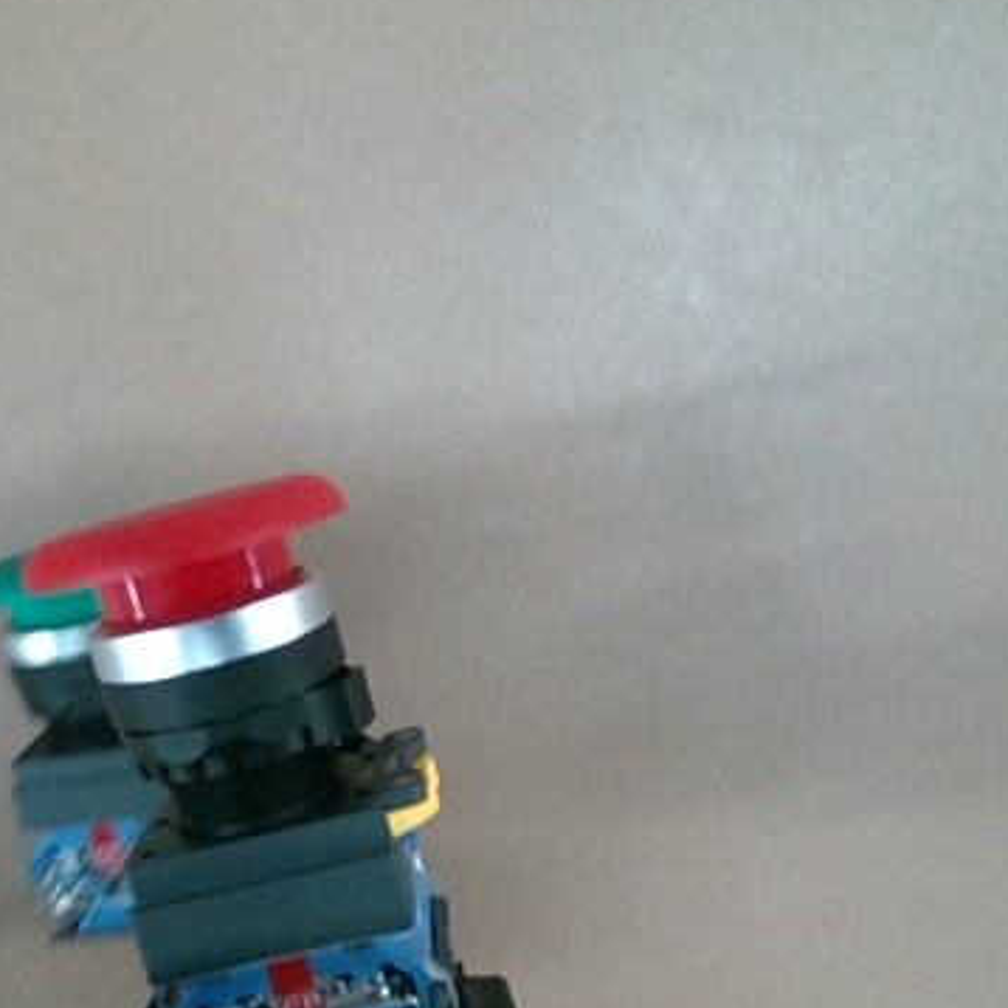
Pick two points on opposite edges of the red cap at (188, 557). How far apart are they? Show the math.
True span ≈ 1.3 cm
Endpoints: (174, 506), (204, 615)
Span in pixels = √((204 - 174)² + (615 - 506)²) = 113 px
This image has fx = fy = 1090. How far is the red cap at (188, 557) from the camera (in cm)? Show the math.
Distance from the camera = focal length · true span / span in pixels = 1090 · 1.3 / 113 = 12.5 cm
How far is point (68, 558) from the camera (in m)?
0.125
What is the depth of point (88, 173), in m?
0.220
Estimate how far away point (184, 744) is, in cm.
12.6
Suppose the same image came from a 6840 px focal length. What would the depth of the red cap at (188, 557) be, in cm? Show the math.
Distance from the camera = focal length · true span / span in pixels = 6840 · 1.3 / 113 = 78.7 cm
